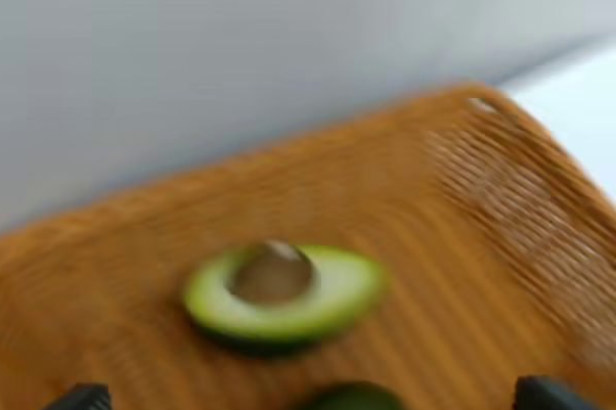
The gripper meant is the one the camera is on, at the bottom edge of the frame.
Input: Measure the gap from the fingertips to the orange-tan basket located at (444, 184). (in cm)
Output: 31.6 centimeters.
